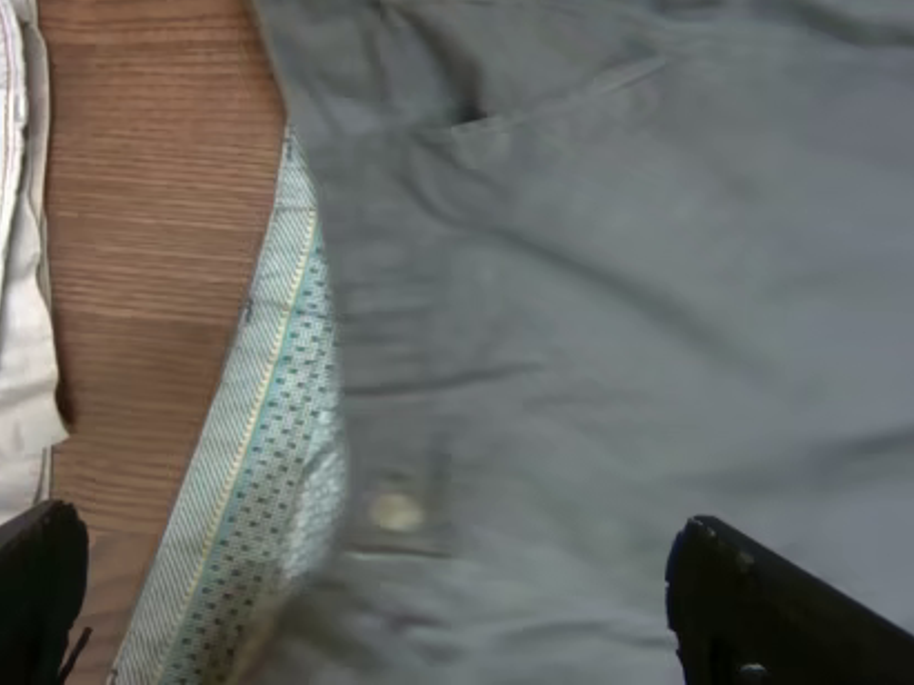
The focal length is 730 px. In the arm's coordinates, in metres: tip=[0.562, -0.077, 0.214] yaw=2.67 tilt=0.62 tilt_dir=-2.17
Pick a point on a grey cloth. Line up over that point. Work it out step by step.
Grey cloth: pixel (703, 187)
Spot straight below the gripper: (331, 445)
Error right in the image ≈ 0.170 m
Error up in the image ≈ 0.117 m
Image right, in the arm's axes = (cos(yaw), sin(yaw)) = (cos(2.67), sin(2.67)) = (-0.891, 0.454)
Image up, in the arm's axes = (-sin(yaw), cos(yaw)) = (-0.454, -0.891)
Move = error right × image right + error up × image up = 0.170 × (-0.891, 0.454) + 0.117 × (-0.454, -0.891) = (-0.205, -0.027) m
Goal = tip + move = (0.562, -0.077) + (-0.205, -0.027) = (0.357, -0.104) m
Distance to move = √((-0.205)² + (-0.027)²) = 0.207 m
Already lined up (within 0.02 m)? 0.207 ≥ 0.02, so no
